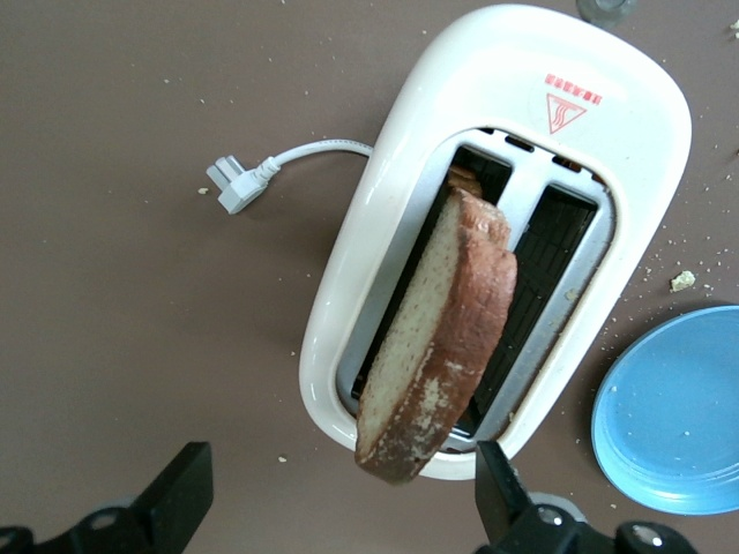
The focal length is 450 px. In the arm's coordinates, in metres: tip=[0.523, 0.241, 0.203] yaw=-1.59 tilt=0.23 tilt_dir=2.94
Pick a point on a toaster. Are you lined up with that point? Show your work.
Toaster: pixel (527, 98)
Spot straight below the gripper: (350, 418)
Offset right in the picture ≈ 0.072 m
Offset up in the picture ≈ 0.122 m
Picture right, in the arm's axes = (cos(yaw), sin(yaw)) = (cos(-1.59), sin(-1.59)) = (-0.019, -1.000)
Picture up, in the arm's axes = (-sin(yaw), cos(yaw)) = (1.000, -0.019)
Move = offset right × picture right + offset up × picture up = 0.072 × (-0.019, -1.000) + 0.122 × (1.000, -0.019) = (0.121, -0.074) m
Target = tip + move = (0.523, 0.241) + (0.121, -0.074) = (0.644, 0.167) m
Length of the move = √(0.121² + (-0.074)²) = 0.142 m
Lined up (within 0.02 m)? 0.142 ≥ 0.02, so no
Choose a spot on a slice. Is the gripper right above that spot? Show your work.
Slice: pixel (442, 337)
Spot straight below the gripper: (350, 418)
Offset right in the picture ≈ 0.033 m
Offset up in the picture ≈ 0.053 m
Picture right, in the arm's axes = (cos(yaw), sin(yaw)) = (cos(-1.59), sin(-1.59)) = (-0.019, -1.000)
Picture up, in the arm's axes = (-sin(yaw), cos(yaw)) = (1.000, -0.019)
Move = offset right × picture right + offset up × picture up = 0.033 × (-0.019, -1.000) + 0.053 × (1.000, -0.019) = (0.052, -0.034) m
Target = tip + move = (0.523, 0.241) + (0.052, -0.034) = (0.575, 0.207) m
Length of the move = √(0.052² + (-0.034)²) = 0.062 m
Lined up (within 0.02 m)? 0.062 ≥ 0.02, so no
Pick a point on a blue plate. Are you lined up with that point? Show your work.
Blue plate: pixel (665, 416)
Spot straight below the gripper: (350, 418)
Offset right in the picture ≈ 0.256 m
Offset up in the picture ≈ -0.129 m
Picture right, in the arm's axes = (cos(yaw), sin(yaw)) = (cos(-1.59), sin(-1.59)) = (-0.019, -1.000)
Picture up, in the arm's axes = (-sin(yaw), cos(yaw)) = (1.000, -0.019)
Move = offset right × picture right + offset up × picture up = 0.256 × (-0.019, -1.000) + (-0.129) × (1.000, -0.019) = (-0.134, -0.254) m
Target = tip + move = (0.523, 0.241) + (-0.134, -0.254) = (0.389, -0.013) m
Length of the move = √((-0.134)² + (-0.254)²) = 0.287 m
Lined up (within 0.02 m)? 0.287 ≥ 0.02, so no
